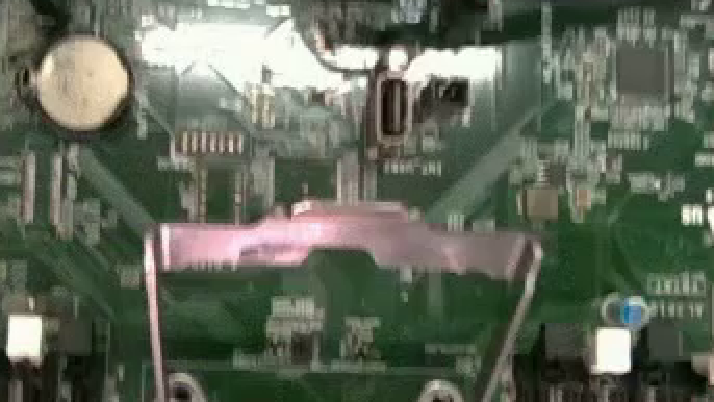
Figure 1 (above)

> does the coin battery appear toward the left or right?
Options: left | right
left
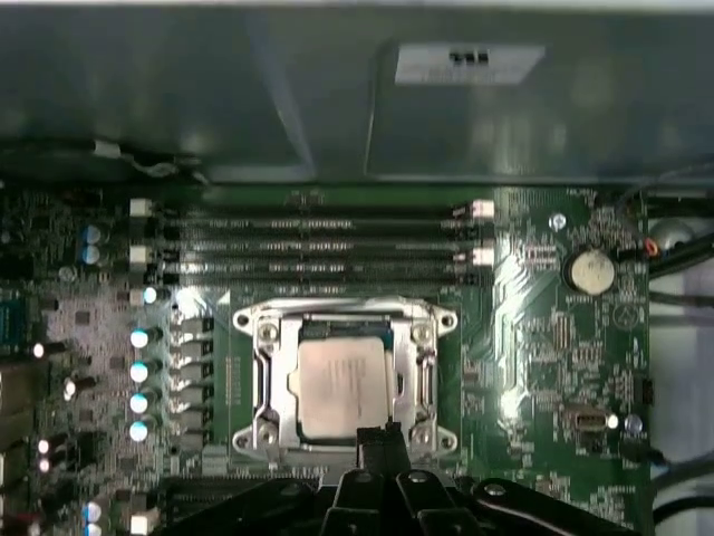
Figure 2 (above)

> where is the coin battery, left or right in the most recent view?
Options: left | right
right
